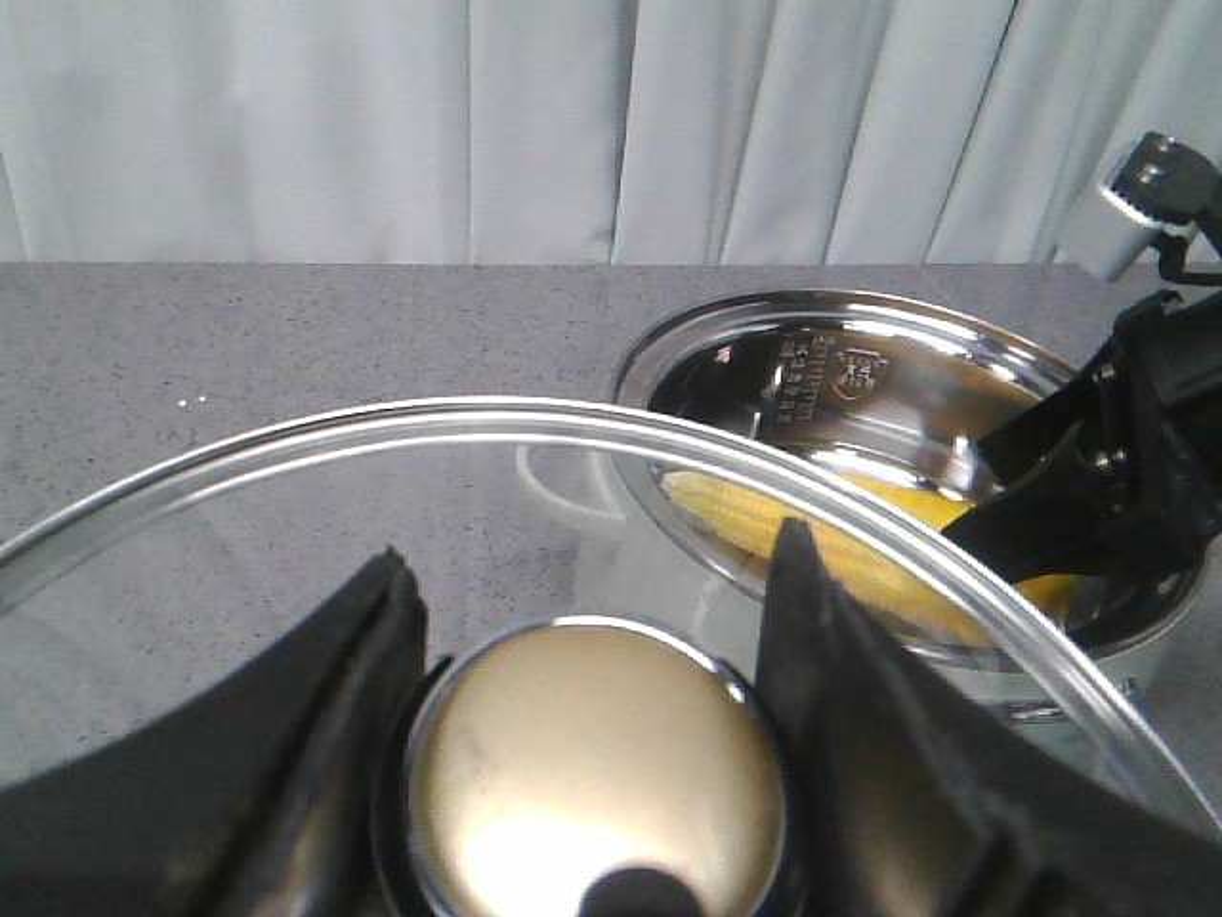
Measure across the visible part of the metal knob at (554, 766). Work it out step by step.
Physical size: about 4.0 cm
Edge pixels: (398, 766), (783, 766)
Apparent size = 783 - 398 = 385 px
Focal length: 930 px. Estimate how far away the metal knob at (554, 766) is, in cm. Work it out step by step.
Depth = focal length * physical size / apparent size = 930 * 4.0 / 385 = 9.7 cm
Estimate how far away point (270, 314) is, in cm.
66.5
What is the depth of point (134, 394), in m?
0.58
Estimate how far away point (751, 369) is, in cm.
47.1
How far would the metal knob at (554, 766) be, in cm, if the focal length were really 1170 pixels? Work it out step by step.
Depth = focal length * physical size / apparent size = 1170 * 4.0 / 385 = 12.2 cm
